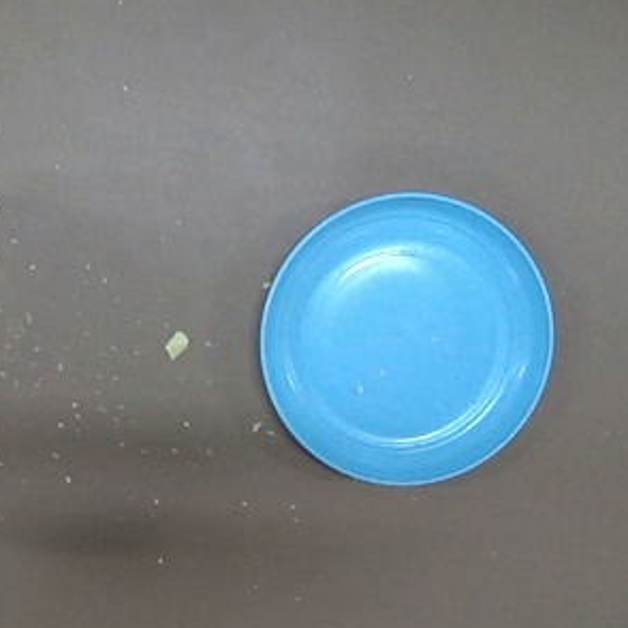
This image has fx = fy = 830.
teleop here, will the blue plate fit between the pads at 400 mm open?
Yes.

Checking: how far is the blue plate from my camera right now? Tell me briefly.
Approximately 572 mm.

